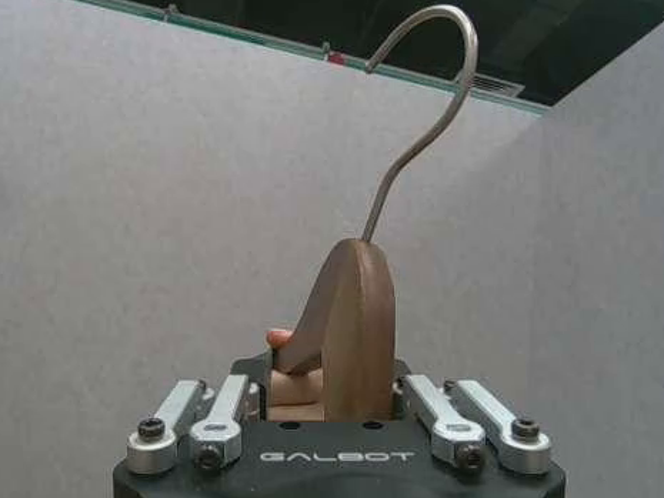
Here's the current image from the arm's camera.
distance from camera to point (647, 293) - 1.27 metres
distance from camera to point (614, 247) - 1.40 metres
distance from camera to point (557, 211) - 1.67 metres
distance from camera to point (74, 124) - 1.47 metres
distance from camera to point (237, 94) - 1.60 metres
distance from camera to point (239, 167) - 1.56 metres
